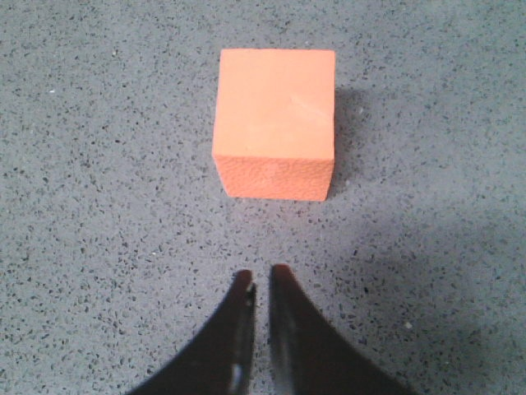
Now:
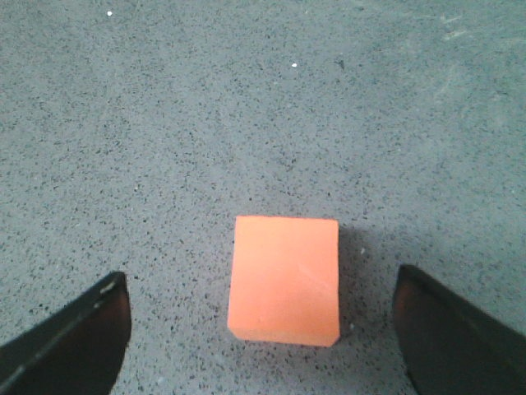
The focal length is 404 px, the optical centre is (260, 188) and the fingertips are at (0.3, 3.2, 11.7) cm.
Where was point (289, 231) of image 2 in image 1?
[281, 63]
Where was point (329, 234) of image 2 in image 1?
[325, 64]
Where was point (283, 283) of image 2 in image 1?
[274, 112]
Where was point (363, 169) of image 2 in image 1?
[364, 29]
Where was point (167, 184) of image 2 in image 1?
[148, 49]
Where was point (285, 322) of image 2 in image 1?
[275, 149]
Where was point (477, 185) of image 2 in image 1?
[489, 43]
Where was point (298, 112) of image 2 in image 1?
out of view
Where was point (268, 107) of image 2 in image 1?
out of view
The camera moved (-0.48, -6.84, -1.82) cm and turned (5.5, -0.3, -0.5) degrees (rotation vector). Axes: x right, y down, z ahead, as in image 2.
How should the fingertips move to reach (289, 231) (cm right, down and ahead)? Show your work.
Same point in image 1: (281, 63)
Lens distortion: small
With the camera's turn undone = (281, 63) rotated by (-5.5, 0.3, 0.5) degrees = (283, 105)
Shift in y = 105 - 231 = -126 px
Pixels from centre = 105 - 188 = -83 px
Depth = (focal length × move down - pixels from centre × move ahead) / shift = (404 × (-6.84) - (-83) × (-1.82)) / (-126) = (-2763.36 - 151.06) / (-126) = -2914.42 / (-126) = 23.1 cm
Right of the camera = (x - centre x) × depth / focal length = (289 - 260) × 23.1 / 404 = 1.7 cm
Down from the camera = (y - centre y) × depth / focal length = (231 - 188) × 23.1 / 404 = 2.5 cm
Offset = (right, down, depth) - fingertips = (1.7, 2.5, 23.1) - (0.3, 3.2, 11.7) = (1.4, -0.7, 11.4) cm
Between the fingers? no
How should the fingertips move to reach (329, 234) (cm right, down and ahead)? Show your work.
Same point in image 1: (325, 64)
Lens distortion: small
With the camera's turn undone = (325, 64) rotated by (-5.5, 0.3, 0.5) degrees = (326, 106)
Shift in y = 106 - 234 = -128 px
Pixels from centre = 106 - 188 = -82 px
Depth = (focal length × move down - pixels from centre × move ahead) / shift = (404 × (-6.84) - (-82) × (-1.82)) / (-128) = (-2763.36 - 149.24) / (-128) = -2912.6 / (-128) = 22.8 cm
Right of the camera = (x - centre x) × depth / focal length = (329 - 260) × 22.8 / 404 = 3.9 cm
Down from the camera = (y - centre y) × depth / focal length = (234 - 188) × 22.8 / 404 = 2.6 cm
Offset = (right, down, depth) - fingertips = (3.9, 2.6, 22.8) - (0.3, 3.2, 11.7) = (3.6, -0.6, 11.1) cm
Between the fingers? no
